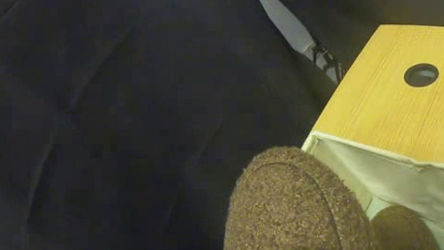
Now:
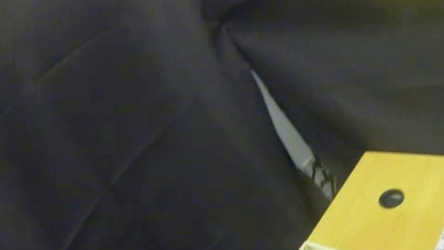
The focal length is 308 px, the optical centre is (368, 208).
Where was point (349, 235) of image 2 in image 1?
[368, 120]
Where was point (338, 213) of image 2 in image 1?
[350, 94]
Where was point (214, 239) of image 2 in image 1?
[201, 147]
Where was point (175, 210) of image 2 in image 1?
[149, 122]
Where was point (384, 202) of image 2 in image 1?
[411, 79]
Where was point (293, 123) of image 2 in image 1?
[286, 3]
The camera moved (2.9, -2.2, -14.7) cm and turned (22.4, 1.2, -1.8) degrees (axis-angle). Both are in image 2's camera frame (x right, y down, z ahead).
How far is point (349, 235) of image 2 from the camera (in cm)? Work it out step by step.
Match in image 1: (368, 120)
Lens distortion: too large to triangulate
Estimated depth ≈ 58.7 cm
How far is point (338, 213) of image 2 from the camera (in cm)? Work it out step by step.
Match in image 1: (350, 94)
Lens distortion: too large to triangulate
Estimated depth ≈ 63.9 cm
